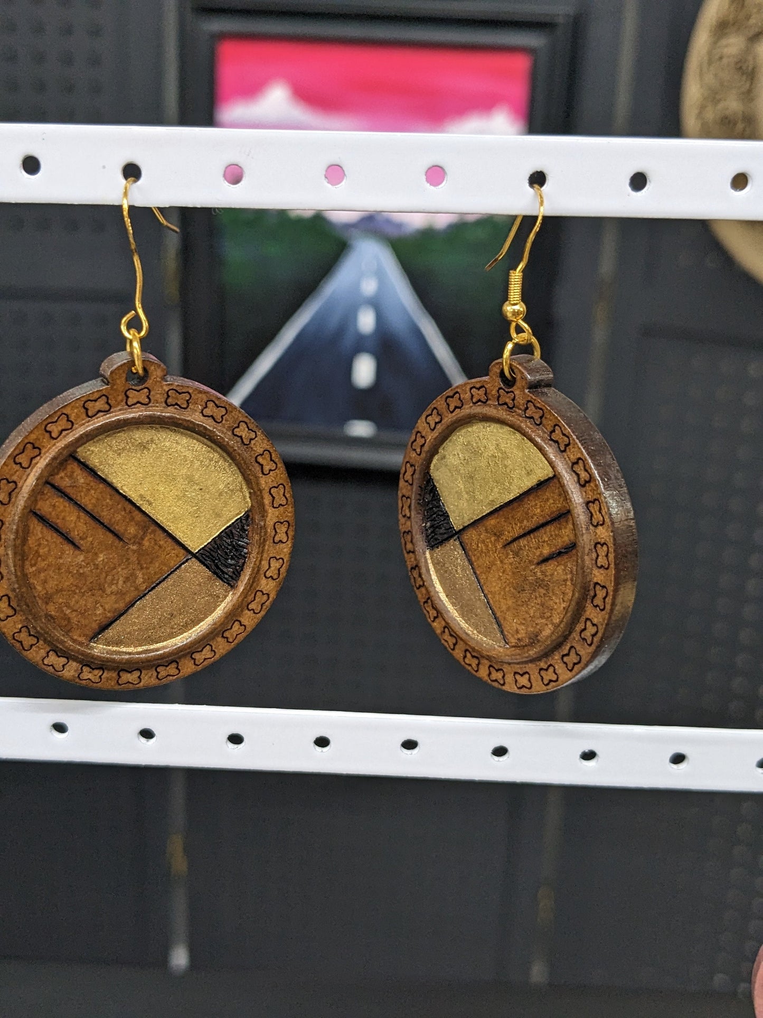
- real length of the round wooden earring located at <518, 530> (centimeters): 4.6
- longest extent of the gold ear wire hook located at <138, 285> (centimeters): 2.8
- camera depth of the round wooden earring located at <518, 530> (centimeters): 17.5
